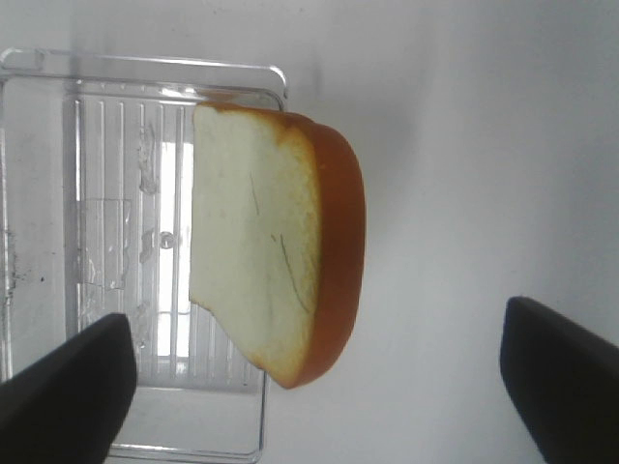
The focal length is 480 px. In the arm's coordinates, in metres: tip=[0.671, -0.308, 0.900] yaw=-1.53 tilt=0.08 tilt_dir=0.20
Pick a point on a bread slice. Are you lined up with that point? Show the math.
Bread slice: pixel (278, 222)
Spot straight below the gripper: (309, 279)
Error right in the picture ≈ -0.011 m
Error up in the picture ≈ 0.010 m
Picture right, in the arm's axes = (cos(yaw), sin(yaw)) = (cos(-1.53), sin(-1.53)) = (0.041, -0.999)
Picture up, in the arm's axes = (-sin(yaw), cos(yaw)) = (0.999, 0.041)
Move = error right · picture right + error up · picture up = -0.011 · (0.041, -0.999) + 0.010 · (0.999, 0.041) = (0.010, 0.011) m
New position = tip + move = (0.671, -0.308) + (0.010, 0.011) = (0.681, -0.297) m
Distance to move = √(0.010² + 0.011²) = 0.015 m
Lined up (within 0.02 m)? 0.015 < 0.02, so yes
